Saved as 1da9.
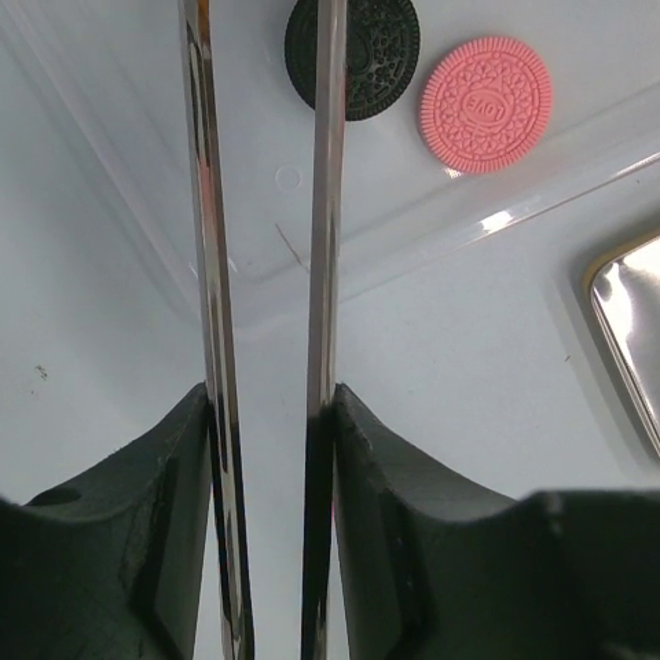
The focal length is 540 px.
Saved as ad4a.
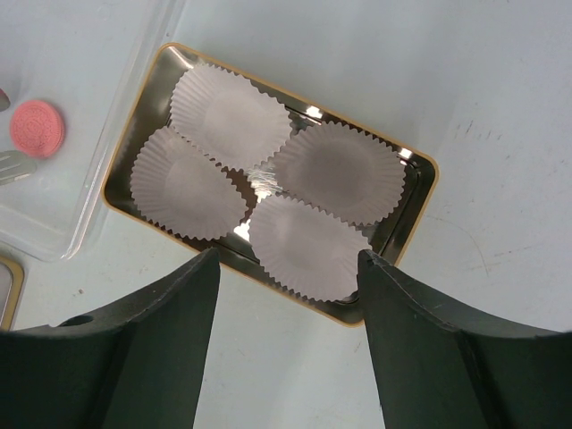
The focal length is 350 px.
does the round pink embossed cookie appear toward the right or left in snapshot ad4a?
left
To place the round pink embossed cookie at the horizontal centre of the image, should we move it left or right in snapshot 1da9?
left
